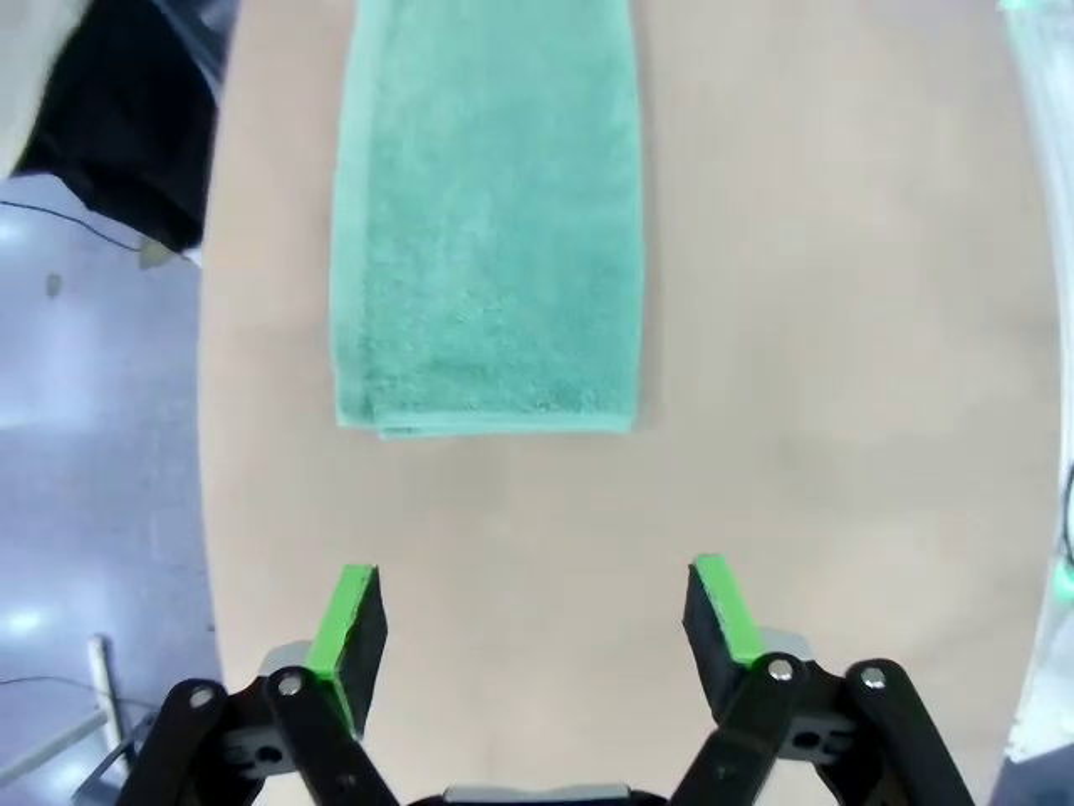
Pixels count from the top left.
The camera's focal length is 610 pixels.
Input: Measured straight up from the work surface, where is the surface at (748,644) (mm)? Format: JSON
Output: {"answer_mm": 238}
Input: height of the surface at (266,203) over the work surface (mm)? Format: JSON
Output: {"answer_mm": 0}
